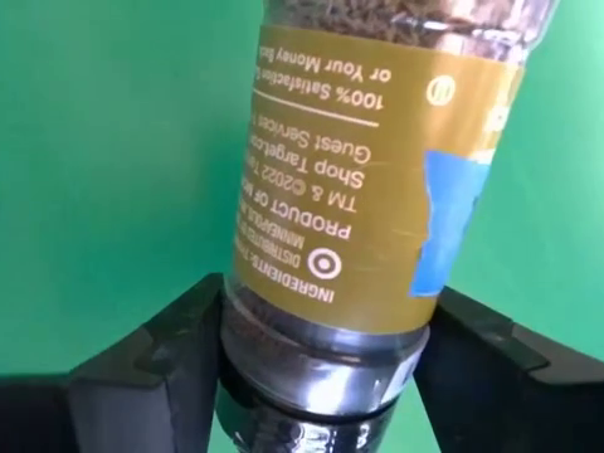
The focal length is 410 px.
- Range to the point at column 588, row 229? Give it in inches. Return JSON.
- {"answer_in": 8.3}
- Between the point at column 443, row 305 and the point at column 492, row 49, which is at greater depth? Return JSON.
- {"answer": "point at column 443, row 305"}
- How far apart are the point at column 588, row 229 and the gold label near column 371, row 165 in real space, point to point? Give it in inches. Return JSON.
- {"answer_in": 7.5}
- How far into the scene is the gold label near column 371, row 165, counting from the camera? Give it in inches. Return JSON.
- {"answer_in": 2.8}
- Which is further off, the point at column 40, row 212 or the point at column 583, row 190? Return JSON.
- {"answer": "point at column 583, row 190"}
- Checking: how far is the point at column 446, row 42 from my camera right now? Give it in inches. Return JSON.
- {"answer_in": 2.5}
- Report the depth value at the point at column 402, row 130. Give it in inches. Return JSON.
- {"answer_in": 2.7}
